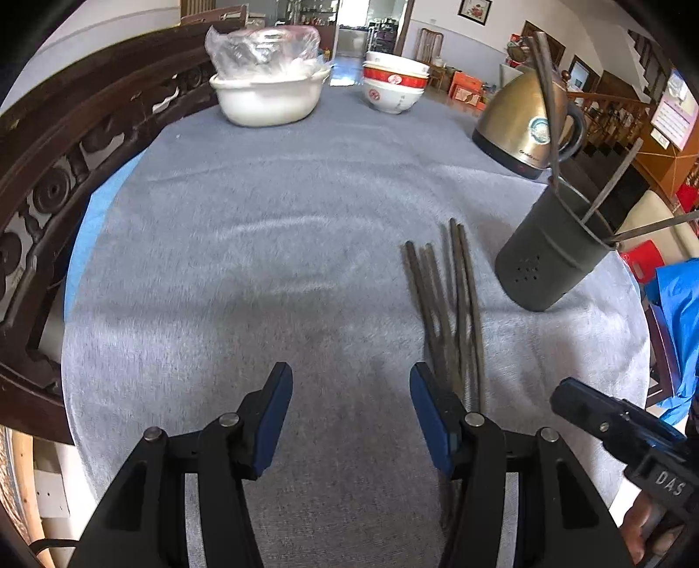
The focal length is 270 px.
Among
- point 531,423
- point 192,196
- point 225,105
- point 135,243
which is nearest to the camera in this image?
point 531,423

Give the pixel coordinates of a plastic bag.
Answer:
(266, 58)

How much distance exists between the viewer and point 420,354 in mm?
174

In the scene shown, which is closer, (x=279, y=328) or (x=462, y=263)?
(x=279, y=328)

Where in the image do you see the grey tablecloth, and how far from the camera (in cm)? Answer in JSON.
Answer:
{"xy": [262, 262], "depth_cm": 19.5}

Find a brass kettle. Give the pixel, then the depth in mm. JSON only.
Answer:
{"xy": [524, 122], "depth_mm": 292}

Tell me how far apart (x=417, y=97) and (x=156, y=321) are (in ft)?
1.67

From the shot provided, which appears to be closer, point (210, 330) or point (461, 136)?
point (210, 330)

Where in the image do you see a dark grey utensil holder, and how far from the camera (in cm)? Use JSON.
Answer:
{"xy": [554, 253], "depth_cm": 15.7}

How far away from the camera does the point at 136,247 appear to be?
18.5 centimetres

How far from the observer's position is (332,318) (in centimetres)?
17.8

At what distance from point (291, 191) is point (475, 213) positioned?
0.20 m

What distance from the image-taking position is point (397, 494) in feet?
0.41

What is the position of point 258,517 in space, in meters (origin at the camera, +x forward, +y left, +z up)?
(0.106, 0.049, -0.119)

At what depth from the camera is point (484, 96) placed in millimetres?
2783

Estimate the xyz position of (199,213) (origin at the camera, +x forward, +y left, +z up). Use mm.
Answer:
(214, 139, 81)

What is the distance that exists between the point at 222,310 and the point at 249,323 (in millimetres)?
23

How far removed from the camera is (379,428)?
14.5 centimetres

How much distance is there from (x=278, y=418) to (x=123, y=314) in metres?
0.16

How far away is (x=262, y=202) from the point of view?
0.754 ft

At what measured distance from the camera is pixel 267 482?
0.12 meters
